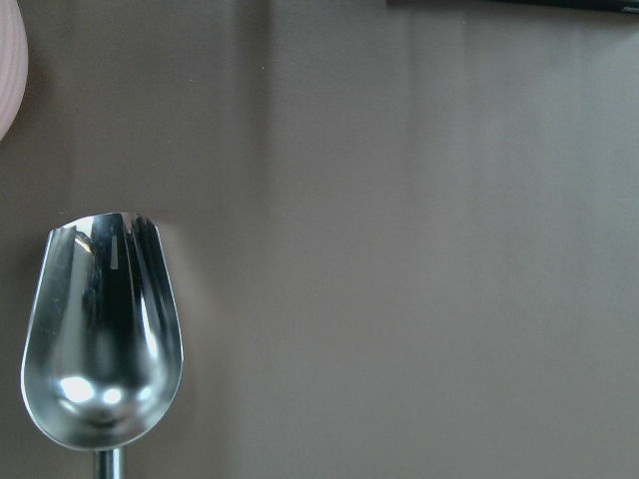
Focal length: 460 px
camera to pixel (x=450, y=54) distance pls
327 millimetres
What's the range from the camera to pixel (x=288, y=408)?
320 millimetres
Estimate how far from the lens pixel (x=290, y=368) is.
320 millimetres
Where along the depth axis is pixel (x=503, y=374), counting from the camera?
327 millimetres
